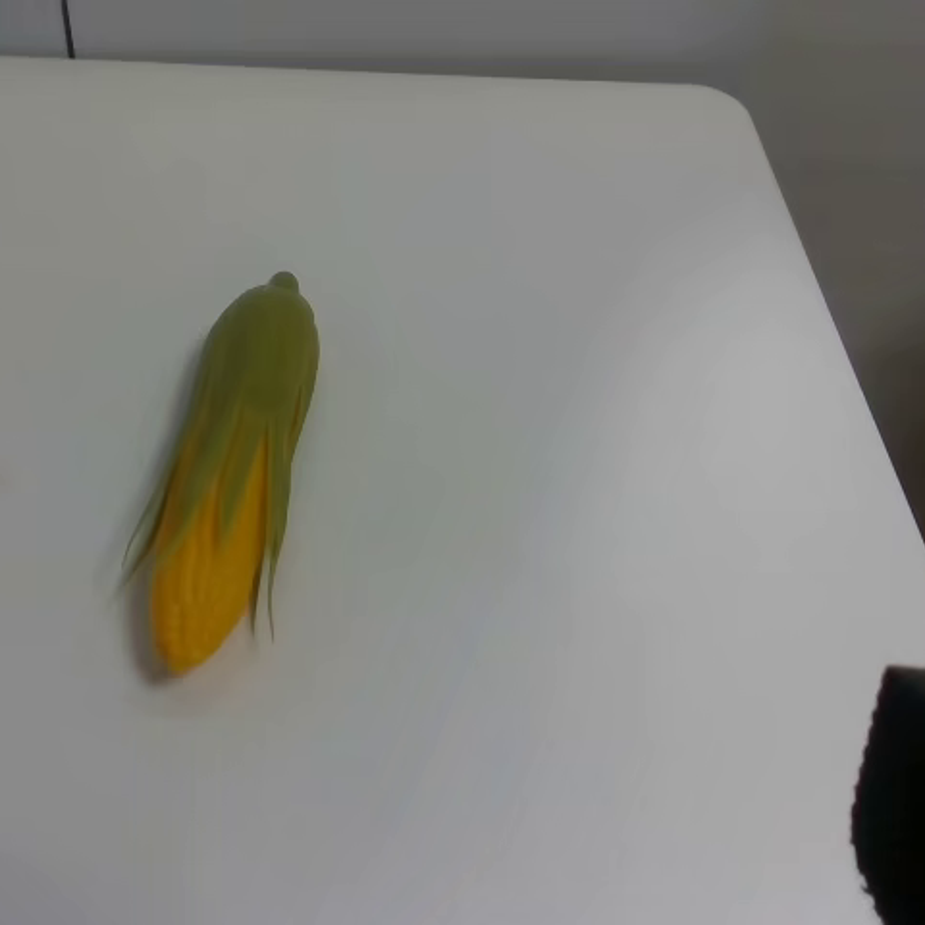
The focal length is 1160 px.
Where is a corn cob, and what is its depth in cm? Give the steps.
Position in the image: (236, 473)
Endpoints: (165, 463), (290, 486)
Size in pixels = √((290 − 165)² + (486 − 463)²) = 127 px
Actual size ≈ 4.9 cm
Depth = focal length × actual size ÷ size in pixels = 1160 × 4.9 ÷ 127 = 44.8 cm
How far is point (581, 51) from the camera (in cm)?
68.0
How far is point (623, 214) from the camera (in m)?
0.604
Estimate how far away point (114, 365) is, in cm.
50.9
